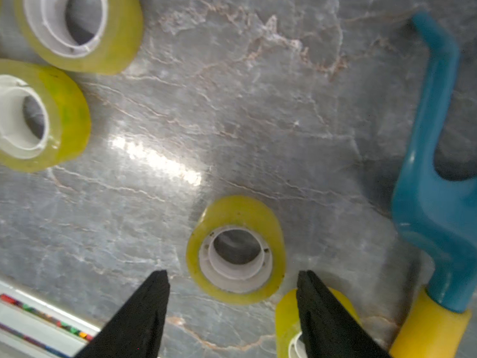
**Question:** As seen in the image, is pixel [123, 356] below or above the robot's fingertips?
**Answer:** below

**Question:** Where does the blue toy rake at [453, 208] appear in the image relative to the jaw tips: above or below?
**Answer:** above

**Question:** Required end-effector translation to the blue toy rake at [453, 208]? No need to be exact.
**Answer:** 0.08 m to the right; 0.04 m up; 0.00 m forward

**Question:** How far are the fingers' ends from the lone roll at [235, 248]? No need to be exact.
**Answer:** 0.03 m

